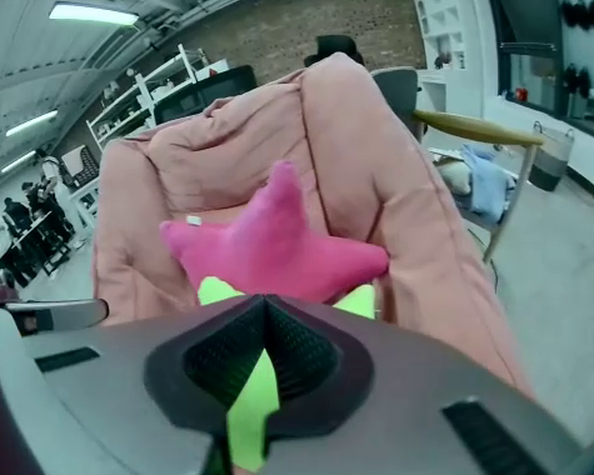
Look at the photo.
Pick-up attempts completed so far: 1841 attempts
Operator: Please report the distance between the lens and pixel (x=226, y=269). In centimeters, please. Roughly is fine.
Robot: 24 centimetres
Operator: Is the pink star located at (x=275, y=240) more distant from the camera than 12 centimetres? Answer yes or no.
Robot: yes
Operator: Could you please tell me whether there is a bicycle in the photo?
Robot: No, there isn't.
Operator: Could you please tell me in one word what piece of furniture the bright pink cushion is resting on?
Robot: Chair
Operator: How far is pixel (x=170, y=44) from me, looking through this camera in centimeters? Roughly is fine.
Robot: 172 centimetres
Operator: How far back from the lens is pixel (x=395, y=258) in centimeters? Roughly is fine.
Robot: 25 centimetres
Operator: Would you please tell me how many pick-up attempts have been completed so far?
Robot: 1841 attempts
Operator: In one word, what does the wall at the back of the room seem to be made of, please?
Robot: Brick
